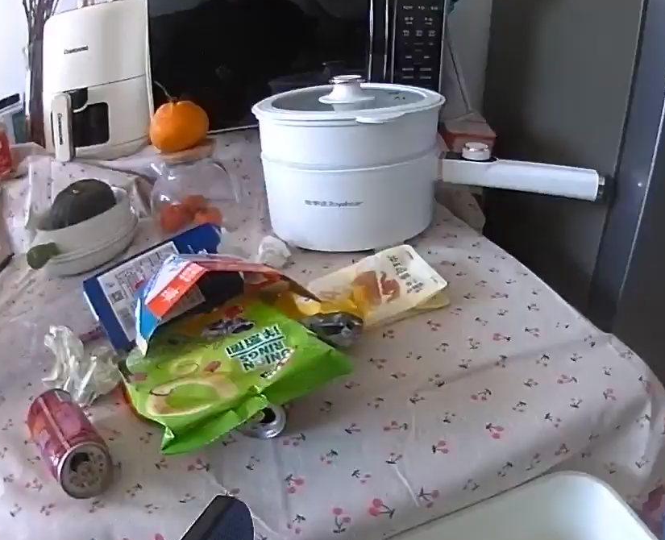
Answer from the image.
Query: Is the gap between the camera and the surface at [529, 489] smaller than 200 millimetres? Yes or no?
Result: No.
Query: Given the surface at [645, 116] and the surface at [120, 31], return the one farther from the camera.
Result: The surface at [120, 31].
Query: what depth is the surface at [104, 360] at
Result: 407 millimetres.
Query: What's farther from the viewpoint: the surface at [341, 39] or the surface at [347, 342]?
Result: The surface at [341, 39].
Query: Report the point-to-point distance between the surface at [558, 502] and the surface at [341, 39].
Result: 668 millimetres.
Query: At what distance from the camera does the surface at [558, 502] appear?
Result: 352 millimetres.
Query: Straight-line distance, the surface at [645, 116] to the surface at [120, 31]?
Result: 807 millimetres.
